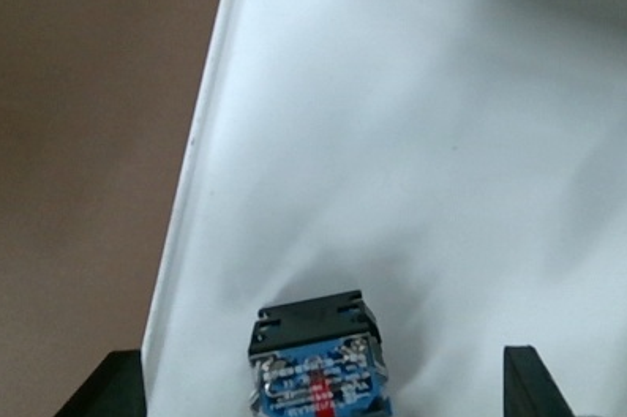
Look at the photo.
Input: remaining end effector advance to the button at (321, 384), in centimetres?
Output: Estimated 0.8 cm.
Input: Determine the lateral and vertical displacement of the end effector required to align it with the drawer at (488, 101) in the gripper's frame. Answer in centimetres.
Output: The gripper should go 5.1 cm to the right and 6.6 cm up.
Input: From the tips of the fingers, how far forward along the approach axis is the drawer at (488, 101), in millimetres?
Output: It's 37 mm.
